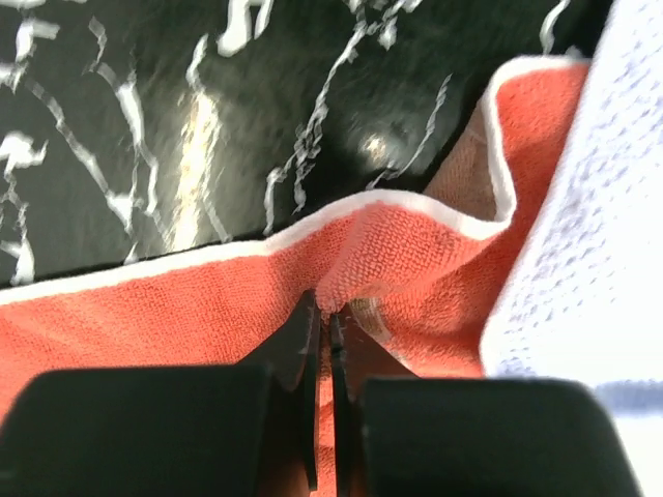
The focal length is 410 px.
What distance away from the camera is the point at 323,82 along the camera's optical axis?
0.409 feet

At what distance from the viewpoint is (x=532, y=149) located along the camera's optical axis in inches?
4.86

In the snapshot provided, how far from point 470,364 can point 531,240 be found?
4.7 centimetres

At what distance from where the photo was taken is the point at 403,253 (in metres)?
0.119

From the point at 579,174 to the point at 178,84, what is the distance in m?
0.122

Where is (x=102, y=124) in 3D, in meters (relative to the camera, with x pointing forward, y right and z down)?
(0.124, -0.071, -0.040)

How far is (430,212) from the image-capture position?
11.6 centimetres

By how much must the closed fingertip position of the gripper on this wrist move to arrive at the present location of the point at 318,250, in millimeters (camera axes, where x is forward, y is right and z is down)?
(-15, -3, -20)

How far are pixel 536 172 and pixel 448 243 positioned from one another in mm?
38

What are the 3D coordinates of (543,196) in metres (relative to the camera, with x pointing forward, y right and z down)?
(0.124, 0.065, -0.017)

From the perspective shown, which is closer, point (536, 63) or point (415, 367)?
point (536, 63)

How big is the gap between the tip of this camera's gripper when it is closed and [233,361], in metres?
0.041

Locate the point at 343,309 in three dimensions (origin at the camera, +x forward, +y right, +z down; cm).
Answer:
(12.2, 0.3, 1.7)

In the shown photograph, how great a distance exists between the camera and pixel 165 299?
144mm

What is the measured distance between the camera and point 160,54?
11.8 centimetres

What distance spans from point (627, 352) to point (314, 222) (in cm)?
11.5

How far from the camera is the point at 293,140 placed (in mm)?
130

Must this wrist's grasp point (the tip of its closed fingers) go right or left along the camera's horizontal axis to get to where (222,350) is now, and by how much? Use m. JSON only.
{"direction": "left", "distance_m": 0.039}

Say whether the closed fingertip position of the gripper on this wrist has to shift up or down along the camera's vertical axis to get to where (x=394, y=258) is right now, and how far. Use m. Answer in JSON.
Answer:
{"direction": "up", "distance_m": 0.018}

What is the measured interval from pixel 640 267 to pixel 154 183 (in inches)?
6.06

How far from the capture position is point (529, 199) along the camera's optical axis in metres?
0.126

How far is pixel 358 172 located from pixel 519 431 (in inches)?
4.43

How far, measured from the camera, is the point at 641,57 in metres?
0.114
